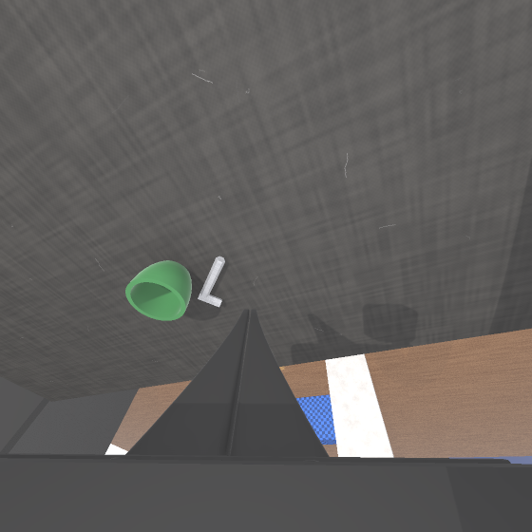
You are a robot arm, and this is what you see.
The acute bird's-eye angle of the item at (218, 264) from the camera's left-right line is 64 deg.
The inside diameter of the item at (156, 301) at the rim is 4 cm.
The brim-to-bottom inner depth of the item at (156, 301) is 3 cm.
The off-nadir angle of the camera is 37 deg.
